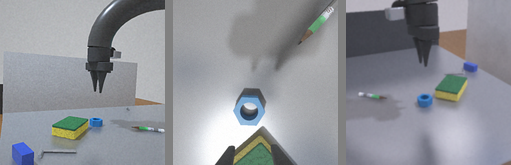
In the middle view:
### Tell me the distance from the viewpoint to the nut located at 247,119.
Roughly 21.9 centimetres.

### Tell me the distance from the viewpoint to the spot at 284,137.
Roughly 23.6 centimetres.

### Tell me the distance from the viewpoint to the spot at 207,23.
Roughly 22.4 centimetres.

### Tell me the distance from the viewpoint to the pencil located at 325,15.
Roughly 21.5 centimetres.

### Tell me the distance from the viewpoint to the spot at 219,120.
Roughly 23.4 centimetres.

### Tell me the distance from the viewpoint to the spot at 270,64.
Roughly 22.9 centimetres.

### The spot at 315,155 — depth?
Roughly 23.8 centimetres.

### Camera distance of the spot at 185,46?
Roughly 22.6 centimetres.

